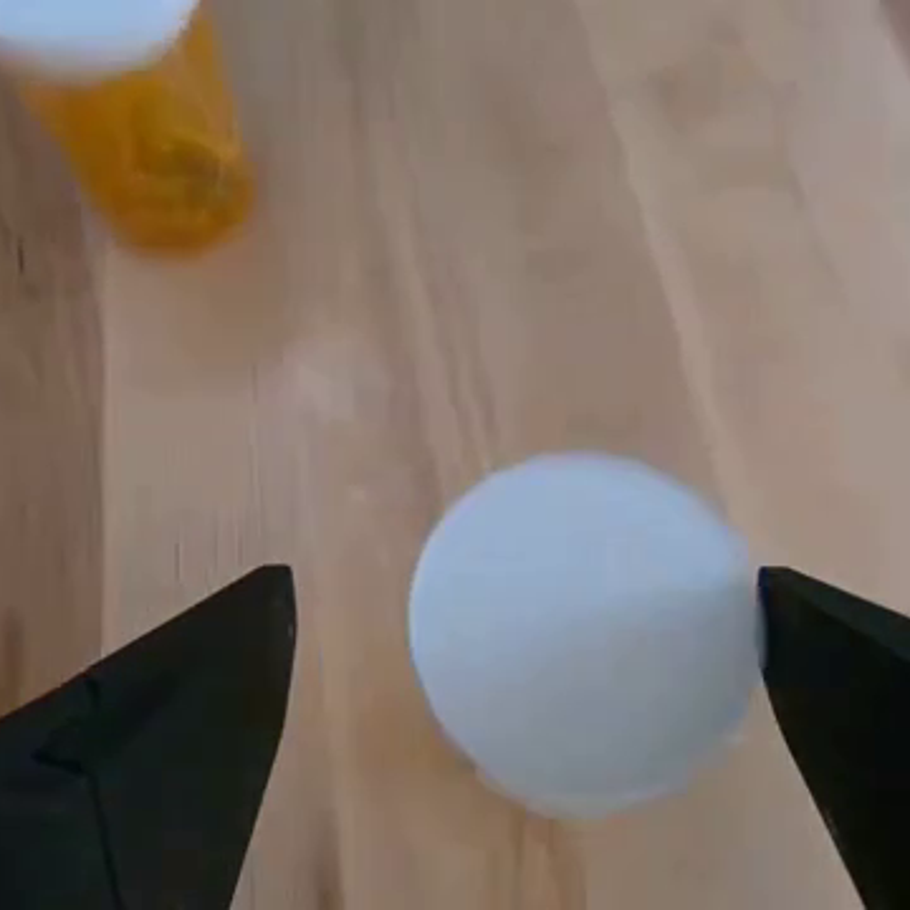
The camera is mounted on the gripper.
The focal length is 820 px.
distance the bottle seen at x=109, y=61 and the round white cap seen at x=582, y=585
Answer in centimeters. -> 12.6 centimeters
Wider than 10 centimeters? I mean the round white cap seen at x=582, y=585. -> no
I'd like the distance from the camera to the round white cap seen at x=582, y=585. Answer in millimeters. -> 104 millimeters
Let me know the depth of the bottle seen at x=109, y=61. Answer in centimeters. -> 14.7 centimeters
